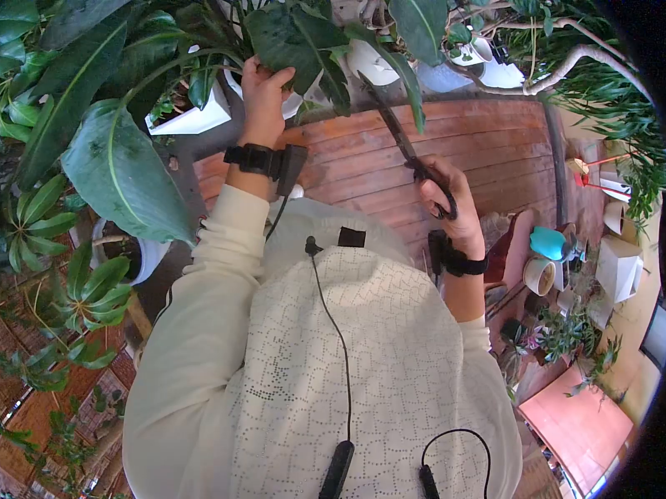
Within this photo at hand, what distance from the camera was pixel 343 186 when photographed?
1.323 m

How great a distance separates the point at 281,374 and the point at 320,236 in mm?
231

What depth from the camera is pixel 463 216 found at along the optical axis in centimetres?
29.8

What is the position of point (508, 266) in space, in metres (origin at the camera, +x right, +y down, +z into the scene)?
(0.845, 0.079, 1.005)

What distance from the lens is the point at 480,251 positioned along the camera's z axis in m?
0.321

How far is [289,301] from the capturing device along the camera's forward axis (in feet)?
0.764

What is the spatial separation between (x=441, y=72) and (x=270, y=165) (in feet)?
4.324

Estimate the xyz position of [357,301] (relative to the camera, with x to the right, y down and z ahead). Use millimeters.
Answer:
(27, 54, 266)

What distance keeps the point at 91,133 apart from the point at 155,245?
1.012m

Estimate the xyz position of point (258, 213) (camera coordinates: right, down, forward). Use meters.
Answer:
(-0.096, -0.047, 0.321)

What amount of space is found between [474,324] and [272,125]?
40.7 cm

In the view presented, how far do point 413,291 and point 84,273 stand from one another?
2.467 ft

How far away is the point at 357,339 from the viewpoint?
224mm

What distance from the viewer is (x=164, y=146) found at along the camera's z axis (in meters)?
1.157

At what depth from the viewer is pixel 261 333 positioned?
0.188 m

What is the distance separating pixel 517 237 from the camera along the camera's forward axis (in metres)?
0.952

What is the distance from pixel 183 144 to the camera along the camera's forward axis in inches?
47.29
